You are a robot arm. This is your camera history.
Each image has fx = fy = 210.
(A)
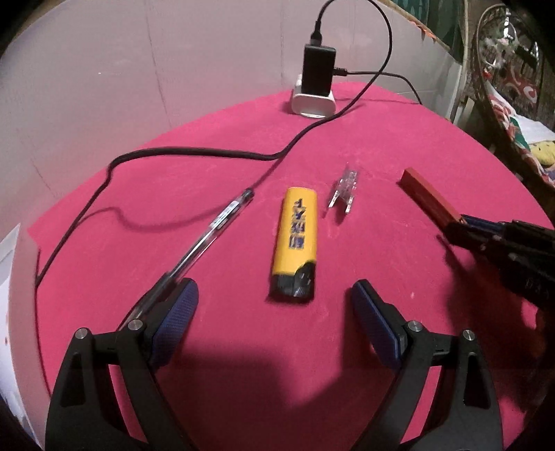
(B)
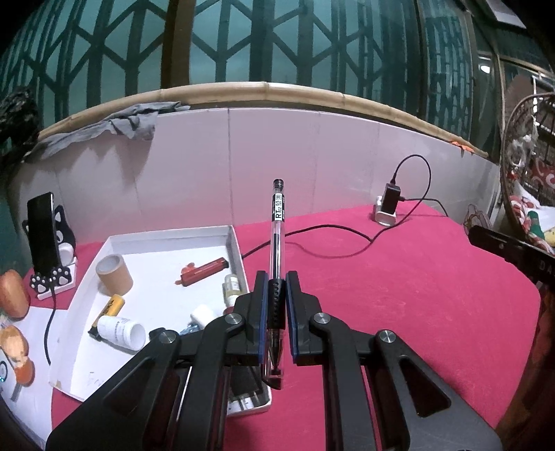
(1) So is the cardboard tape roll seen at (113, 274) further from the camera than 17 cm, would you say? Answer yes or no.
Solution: yes
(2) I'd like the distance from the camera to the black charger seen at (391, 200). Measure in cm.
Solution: 46.9
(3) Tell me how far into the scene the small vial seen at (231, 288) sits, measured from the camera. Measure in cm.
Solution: 27.8
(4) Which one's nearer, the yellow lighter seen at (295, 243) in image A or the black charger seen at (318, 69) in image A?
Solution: yellow lighter
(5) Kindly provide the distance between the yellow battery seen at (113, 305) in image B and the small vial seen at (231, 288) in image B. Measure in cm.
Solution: 18.0
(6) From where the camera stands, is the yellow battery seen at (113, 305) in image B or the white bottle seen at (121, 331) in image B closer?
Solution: white bottle
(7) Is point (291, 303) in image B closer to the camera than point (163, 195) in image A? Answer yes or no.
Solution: yes
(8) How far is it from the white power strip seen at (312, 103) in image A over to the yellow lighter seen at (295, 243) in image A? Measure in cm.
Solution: 20.4
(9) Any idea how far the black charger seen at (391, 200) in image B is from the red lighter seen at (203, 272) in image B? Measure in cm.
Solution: 44.7
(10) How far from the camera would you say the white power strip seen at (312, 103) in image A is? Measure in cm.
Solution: 23.7
